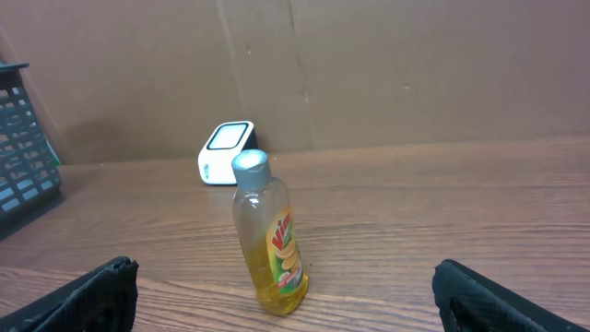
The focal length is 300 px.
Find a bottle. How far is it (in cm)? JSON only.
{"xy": [263, 216], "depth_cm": 25.4}
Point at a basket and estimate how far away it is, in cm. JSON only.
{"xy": [29, 175], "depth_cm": 57.0}
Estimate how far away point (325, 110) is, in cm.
60.7
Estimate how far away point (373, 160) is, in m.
0.555
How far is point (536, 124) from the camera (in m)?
0.516
